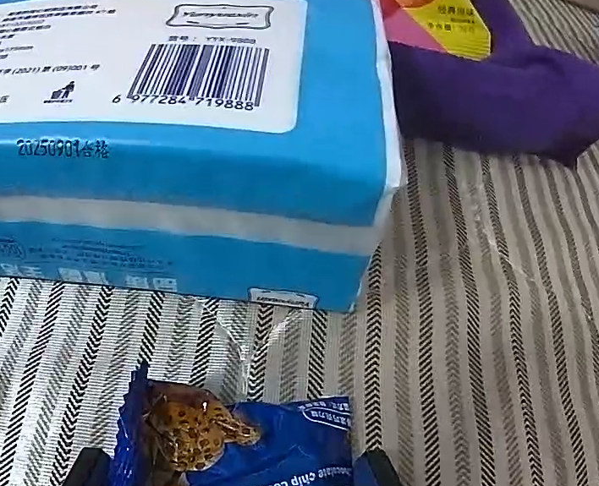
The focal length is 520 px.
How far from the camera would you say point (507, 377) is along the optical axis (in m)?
0.143

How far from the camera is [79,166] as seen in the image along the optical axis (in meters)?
0.109

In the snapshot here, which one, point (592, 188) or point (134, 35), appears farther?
point (592, 188)

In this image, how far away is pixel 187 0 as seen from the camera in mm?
141

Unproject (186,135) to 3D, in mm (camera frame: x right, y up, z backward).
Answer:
(-23, 23, -106)

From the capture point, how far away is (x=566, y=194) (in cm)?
19.8

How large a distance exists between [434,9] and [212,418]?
0.197m

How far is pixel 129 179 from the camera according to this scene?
11.1cm

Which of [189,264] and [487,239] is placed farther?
[487,239]

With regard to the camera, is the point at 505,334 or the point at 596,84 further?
the point at 596,84

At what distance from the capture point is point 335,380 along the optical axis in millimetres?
136

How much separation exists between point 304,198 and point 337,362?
2.05 inches

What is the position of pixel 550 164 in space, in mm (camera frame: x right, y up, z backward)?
(109, 37, -208)

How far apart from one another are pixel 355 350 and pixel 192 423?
0.053 metres

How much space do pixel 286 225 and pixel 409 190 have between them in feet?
0.270

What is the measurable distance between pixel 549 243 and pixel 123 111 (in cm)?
15.2

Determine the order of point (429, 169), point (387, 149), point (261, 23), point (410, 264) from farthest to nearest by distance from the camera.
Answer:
point (429, 169), point (410, 264), point (261, 23), point (387, 149)

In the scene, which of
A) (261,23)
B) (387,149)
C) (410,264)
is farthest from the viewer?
(410,264)

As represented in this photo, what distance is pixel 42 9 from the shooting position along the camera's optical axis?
0.137 metres

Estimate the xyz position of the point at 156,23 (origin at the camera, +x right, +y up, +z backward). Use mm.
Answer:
(-37, 62, -131)

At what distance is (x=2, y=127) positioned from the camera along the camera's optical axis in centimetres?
10.5

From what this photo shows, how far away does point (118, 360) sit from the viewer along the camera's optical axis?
0.134 metres

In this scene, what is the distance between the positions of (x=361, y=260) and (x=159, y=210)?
1.95 inches
